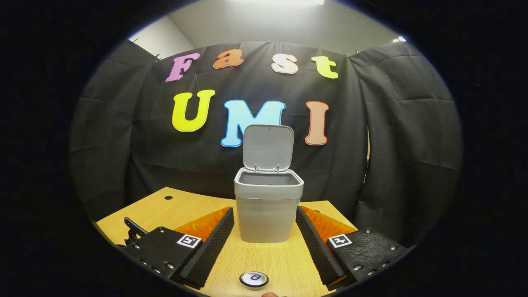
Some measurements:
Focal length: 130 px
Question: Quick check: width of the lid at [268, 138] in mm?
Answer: 191 mm

